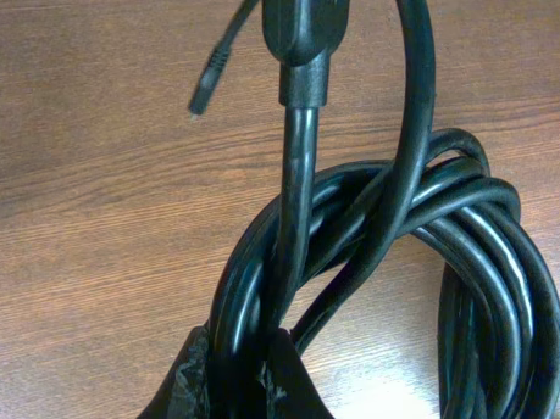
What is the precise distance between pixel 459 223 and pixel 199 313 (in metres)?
0.248

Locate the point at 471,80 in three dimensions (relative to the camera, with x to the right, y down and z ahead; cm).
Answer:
(18.3, -12.4, 39.5)

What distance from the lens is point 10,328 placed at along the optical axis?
0.277m

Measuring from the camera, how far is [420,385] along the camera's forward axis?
1.143ft

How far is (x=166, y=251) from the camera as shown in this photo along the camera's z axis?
12.21 inches

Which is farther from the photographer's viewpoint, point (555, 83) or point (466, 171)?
point (555, 83)

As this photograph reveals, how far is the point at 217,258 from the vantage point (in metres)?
0.319

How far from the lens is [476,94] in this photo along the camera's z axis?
395 mm

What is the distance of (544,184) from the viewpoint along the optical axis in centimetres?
40.1

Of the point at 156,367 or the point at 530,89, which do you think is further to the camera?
the point at 530,89

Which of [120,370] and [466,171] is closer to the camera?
[466,171]

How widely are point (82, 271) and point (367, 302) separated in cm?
23.5

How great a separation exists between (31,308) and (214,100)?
0.219 m

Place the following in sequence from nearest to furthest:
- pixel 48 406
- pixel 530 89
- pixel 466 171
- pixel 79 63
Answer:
pixel 466 171 < pixel 48 406 < pixel 79 63 < pixel 530 89

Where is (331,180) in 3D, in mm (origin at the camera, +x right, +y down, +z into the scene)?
(12, -7, 95)

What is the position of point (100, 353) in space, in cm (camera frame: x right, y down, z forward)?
(-13.7, 11.0, 29.0)

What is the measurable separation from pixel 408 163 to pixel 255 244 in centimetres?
3.6

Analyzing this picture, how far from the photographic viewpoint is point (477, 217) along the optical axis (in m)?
0.102

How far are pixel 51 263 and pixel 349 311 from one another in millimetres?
243

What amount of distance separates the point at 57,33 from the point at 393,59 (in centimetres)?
29.5

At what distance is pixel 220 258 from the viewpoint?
32.0 centimetres

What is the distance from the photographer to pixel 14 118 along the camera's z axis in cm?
29.3

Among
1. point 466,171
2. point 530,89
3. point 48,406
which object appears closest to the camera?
point 466,171
